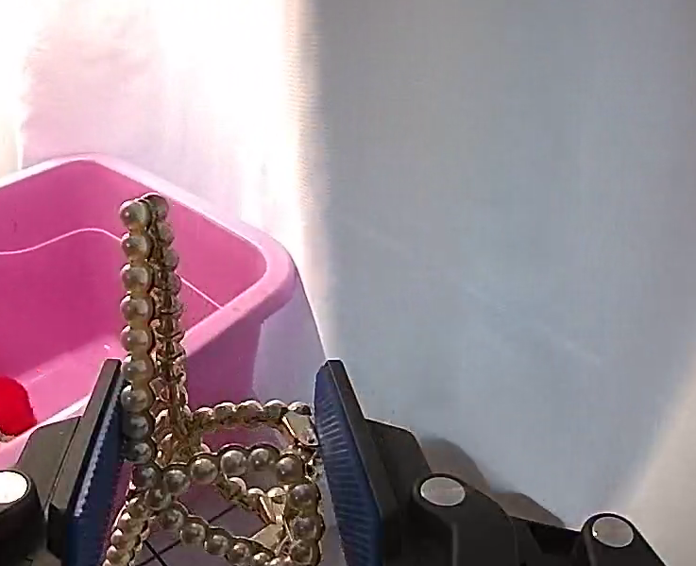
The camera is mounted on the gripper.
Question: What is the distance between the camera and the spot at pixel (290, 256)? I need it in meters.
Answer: The spot at pixel (290, 256) sits about 0.330 meters away.

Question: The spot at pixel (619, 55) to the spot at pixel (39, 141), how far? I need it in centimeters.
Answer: Straight line: 41.0 centimeters.

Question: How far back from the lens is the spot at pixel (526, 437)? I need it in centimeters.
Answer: About 32.3 centimeters.

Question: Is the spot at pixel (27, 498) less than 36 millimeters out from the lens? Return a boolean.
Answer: False

